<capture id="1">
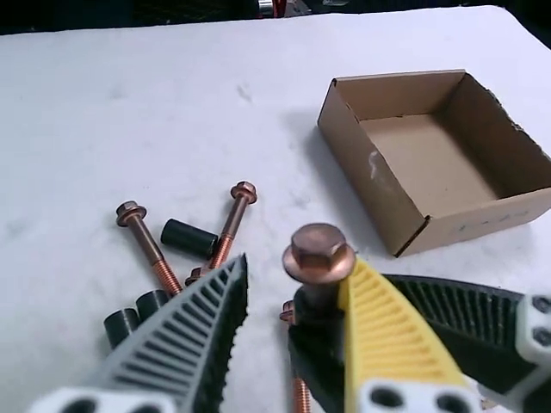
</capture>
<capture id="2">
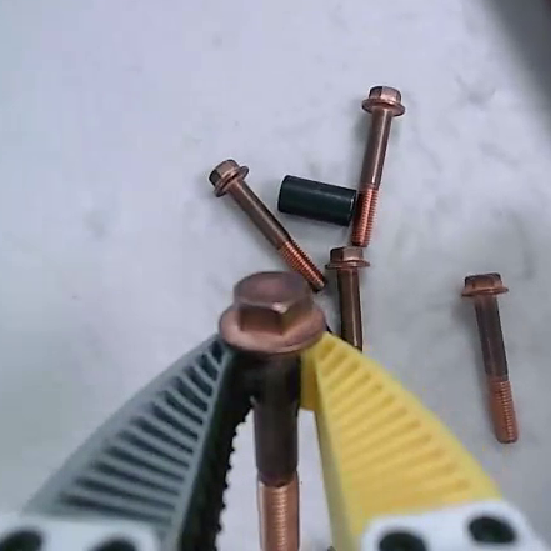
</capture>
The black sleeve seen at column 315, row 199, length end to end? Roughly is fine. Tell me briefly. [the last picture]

around 36 millimetres

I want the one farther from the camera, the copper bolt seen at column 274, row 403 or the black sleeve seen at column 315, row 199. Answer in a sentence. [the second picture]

That's the black sleeve.

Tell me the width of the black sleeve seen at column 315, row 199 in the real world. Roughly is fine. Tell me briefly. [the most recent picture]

17 millimetres

